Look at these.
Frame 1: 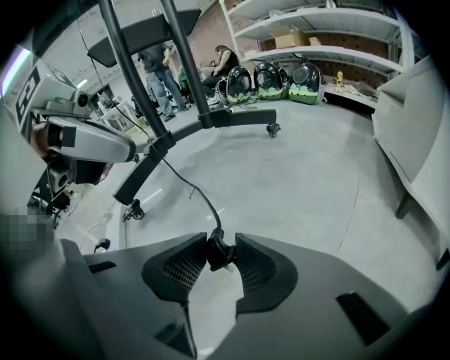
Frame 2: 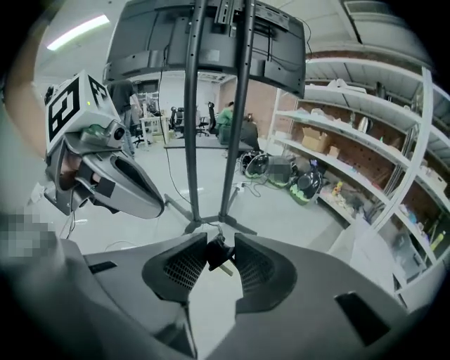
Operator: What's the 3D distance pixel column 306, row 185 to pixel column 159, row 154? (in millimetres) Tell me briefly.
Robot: Around 2511 millimeters, point to point.
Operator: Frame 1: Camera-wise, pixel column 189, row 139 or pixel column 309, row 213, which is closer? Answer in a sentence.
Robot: That would be pixel column 309, row 213.
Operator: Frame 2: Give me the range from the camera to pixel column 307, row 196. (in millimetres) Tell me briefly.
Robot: Somewhere near 1032 millimeters.
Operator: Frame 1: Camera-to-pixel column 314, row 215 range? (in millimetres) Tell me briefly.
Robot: About 179 millimeters from the camera.
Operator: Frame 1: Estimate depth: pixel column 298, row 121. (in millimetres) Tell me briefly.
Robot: Looks like 484 millimeters.
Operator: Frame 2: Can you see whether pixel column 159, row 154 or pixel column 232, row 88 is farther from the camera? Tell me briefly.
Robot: Pixel column 232, row 88, by depth.
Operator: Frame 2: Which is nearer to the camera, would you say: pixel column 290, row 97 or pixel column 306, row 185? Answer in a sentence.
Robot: Pixel column 306, row 185 sits closer.
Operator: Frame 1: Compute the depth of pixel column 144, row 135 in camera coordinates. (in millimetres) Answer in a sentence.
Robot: Its depth is about 1333 millimeters.
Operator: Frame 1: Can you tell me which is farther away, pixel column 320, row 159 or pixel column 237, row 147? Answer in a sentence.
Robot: Pixel column 237, row 147 is further away.
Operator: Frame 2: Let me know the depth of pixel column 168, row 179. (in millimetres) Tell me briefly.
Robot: Maybe 1264 millimeters.
